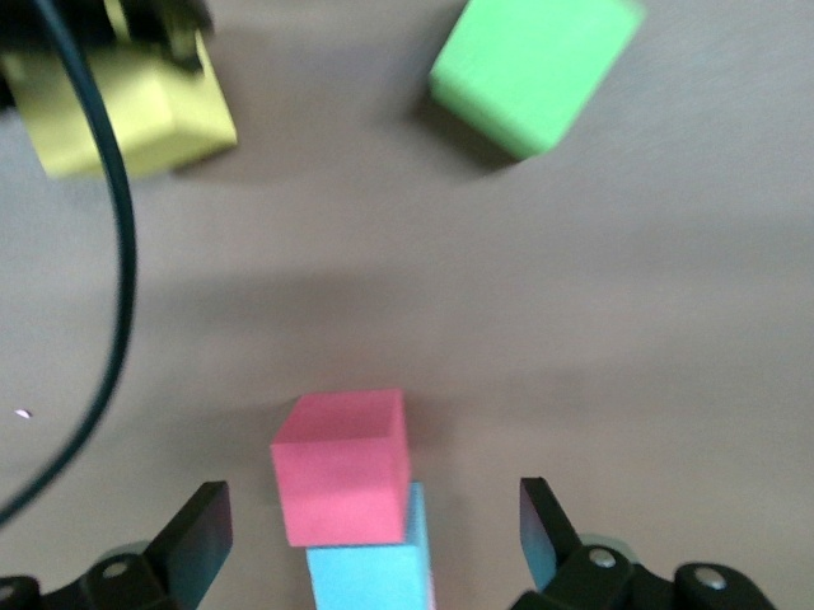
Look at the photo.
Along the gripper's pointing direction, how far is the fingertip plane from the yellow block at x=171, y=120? approx. 0.039 meters
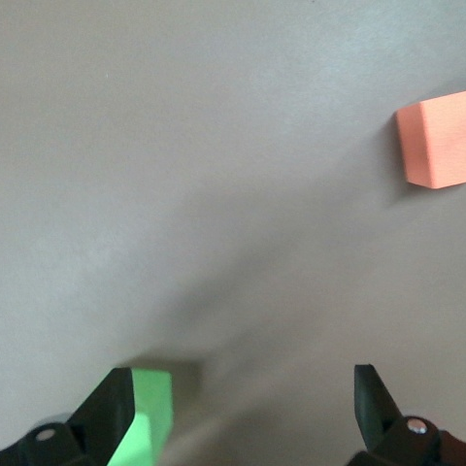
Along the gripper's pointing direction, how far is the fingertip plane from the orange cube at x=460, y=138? approx. 0.091 meters
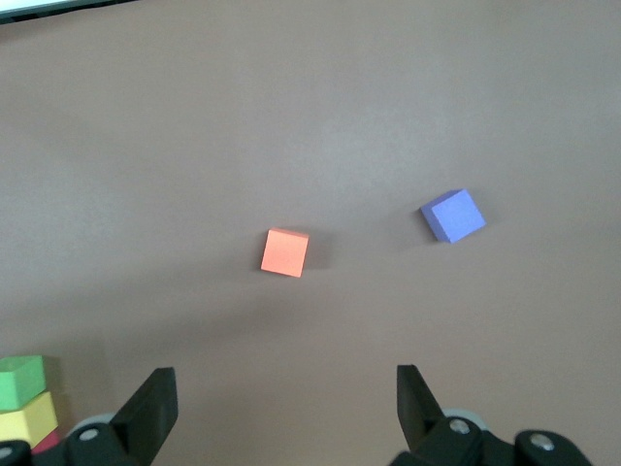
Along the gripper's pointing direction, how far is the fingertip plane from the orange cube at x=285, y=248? approx. 0.386 meters
